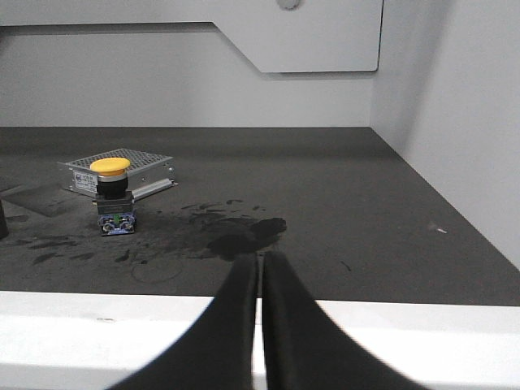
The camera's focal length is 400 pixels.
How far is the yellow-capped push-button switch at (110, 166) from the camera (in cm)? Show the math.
Actual size ≈ 3.5 cm
Opposite edges: (90, 166), (127, 166)
Size in pixels = 127 − 90 = 37 px
Distance = focal length × actual size ÷ size in pixels = 400 × 3.5 ÷ 37 = 37.8 cm
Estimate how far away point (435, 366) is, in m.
0.219
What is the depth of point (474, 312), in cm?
26.0
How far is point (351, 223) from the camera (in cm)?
44.5
